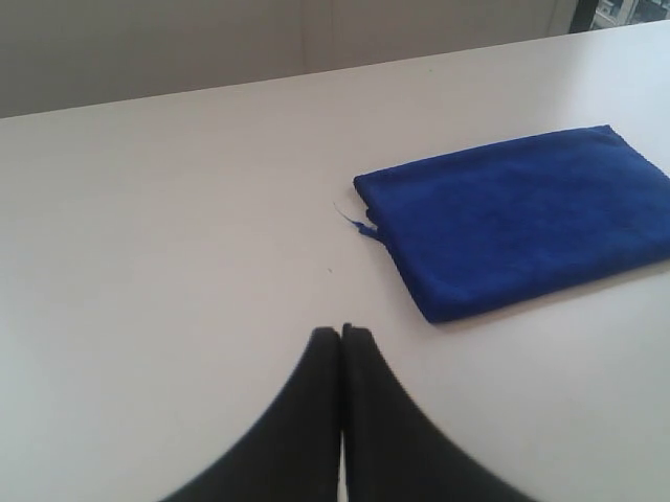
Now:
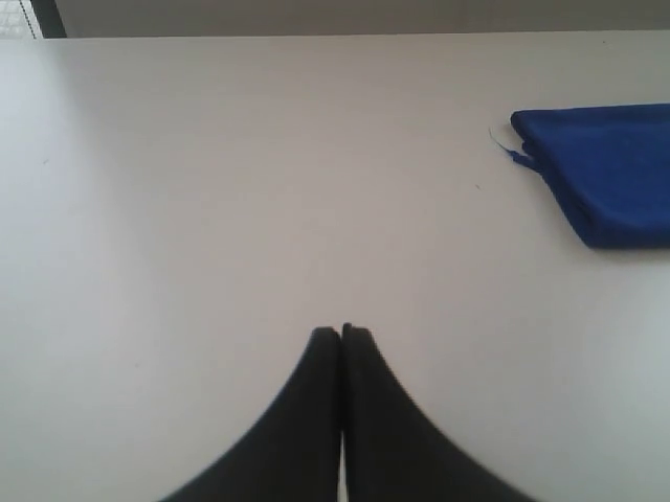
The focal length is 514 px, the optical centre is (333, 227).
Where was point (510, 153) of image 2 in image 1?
[355, 224]
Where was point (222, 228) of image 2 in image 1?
[78, 379]
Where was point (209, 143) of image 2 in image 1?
[51, 265]
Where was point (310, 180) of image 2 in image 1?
[166, 294]
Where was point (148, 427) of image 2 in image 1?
out of view
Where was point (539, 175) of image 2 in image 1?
[384, 245]
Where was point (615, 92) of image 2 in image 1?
[442, 133]
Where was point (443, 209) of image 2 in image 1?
[300, 304]
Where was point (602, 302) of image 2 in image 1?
[444, 382]
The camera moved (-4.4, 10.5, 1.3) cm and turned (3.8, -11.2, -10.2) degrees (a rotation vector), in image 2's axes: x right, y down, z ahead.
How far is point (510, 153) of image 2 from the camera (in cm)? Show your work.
In image 1: (355, 224)
Lens distortion: small
With the camera's turn undone = (355, 224) rotated by (-3.8, 11.2, 10.2) degrees = (455, 272)
Disparity in y = 272 - 153 = 119 px
Pixels from centre = 272 - 227 = 45 px
Depth = (focal length × move down - pixels from centre × move ahead) / disparity = (514 × 10.5 - 45 × 1.3) / 119 = (5397 - 58.5) / 119 = 5338.5 / 119 = 44.9 cm
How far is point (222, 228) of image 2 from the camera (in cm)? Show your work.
In image 1: (78, 379)
Lens distortion: small
With the camera's turn undone = (78, 379) rotated by (-3.8, 11.2, 10.2) degrees = (166, 367)
Disparity in y = 367 - 228 = 139 px
Pixels from centre = 367 - 227 = 140 px
Depth = (focal length × move down - pixels from centre × move ahead) / disparity = (514 × 10.5 - 140 × 1.3) / 139 = (5397 - 182) / 139 = 5215 / 139 = 37.5 cm
